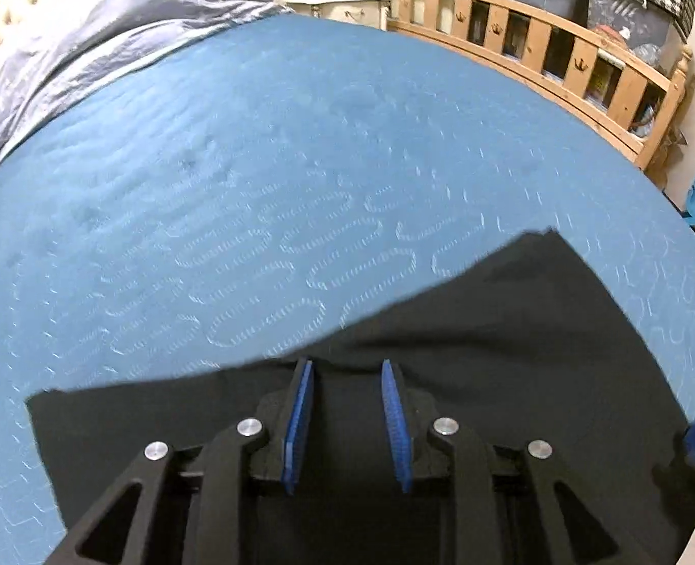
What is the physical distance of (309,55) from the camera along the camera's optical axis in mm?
416

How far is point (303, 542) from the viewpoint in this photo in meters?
0.09

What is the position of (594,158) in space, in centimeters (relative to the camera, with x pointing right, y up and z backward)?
(27.4, 14.1, -25.1)

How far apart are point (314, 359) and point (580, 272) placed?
0.17 metres

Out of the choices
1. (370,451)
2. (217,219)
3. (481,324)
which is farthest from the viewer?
(217,219)

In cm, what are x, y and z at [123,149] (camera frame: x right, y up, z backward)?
(-25.7, 15.5, -27.1)

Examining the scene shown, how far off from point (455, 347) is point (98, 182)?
347 mm

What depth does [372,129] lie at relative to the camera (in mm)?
251

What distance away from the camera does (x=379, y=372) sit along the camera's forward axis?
0.13 meters

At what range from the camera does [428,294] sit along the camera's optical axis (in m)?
0.16

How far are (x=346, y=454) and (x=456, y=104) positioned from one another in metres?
0.34

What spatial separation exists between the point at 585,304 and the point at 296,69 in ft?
1.44

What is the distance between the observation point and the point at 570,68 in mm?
717

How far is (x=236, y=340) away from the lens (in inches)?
5.62

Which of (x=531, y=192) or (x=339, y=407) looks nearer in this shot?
(x=339, y=407)

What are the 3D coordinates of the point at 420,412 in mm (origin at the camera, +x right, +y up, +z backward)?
(22, -40, -89)

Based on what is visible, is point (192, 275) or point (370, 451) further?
point (192, 275)

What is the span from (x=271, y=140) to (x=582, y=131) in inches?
15.02

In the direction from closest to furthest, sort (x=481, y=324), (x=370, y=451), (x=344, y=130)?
1. (x=370, y=451)
2. (x=481, y=324)
3. (x=344, y=130)

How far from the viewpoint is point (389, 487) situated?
10.3 cm

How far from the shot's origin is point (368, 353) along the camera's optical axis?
0.456 feet

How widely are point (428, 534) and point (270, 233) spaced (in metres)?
0.17

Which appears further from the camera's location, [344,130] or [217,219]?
[344,130]
